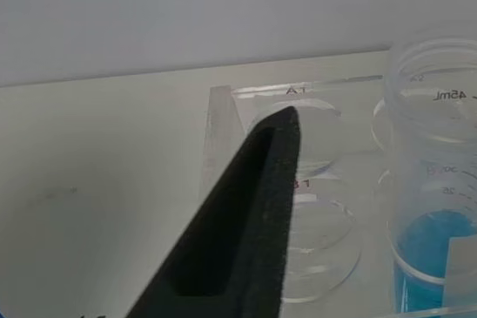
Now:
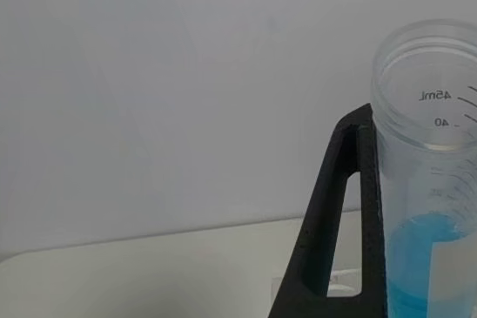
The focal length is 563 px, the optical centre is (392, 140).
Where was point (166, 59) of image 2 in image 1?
out of view
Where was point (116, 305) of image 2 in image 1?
[28, 154]
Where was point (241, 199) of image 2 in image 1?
[191, 31]
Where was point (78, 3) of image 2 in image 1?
out of view
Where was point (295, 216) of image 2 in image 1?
[261, 60]
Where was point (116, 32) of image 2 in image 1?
out of view
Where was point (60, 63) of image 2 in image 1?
out of view
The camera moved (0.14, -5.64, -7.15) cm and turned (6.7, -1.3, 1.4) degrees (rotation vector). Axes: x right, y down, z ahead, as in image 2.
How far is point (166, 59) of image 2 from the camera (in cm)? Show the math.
In image 1: out of view, so can't triangulate
Depth by eye ≈ 28.2 cm
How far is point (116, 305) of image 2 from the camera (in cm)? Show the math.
In image 1: (28, 154)
Lens distortion: small
Without the rotation = (28, 154) rotated by (-6.7, 1.3, -1.4) degrees = (43, 228)
Parallax in y = 228 - 305 = -77 px
Pixels from centre = 228 - 140 = 88 px
Depth = (focal length × move down - pixels from centre × move ahead) / parallax = (563 × (-5.64) - 88 × (-7.15)) / (-77) = (-3175.32 - (-629.2)) / (-77) = -2546.12 / (-77) = 33.1 cm
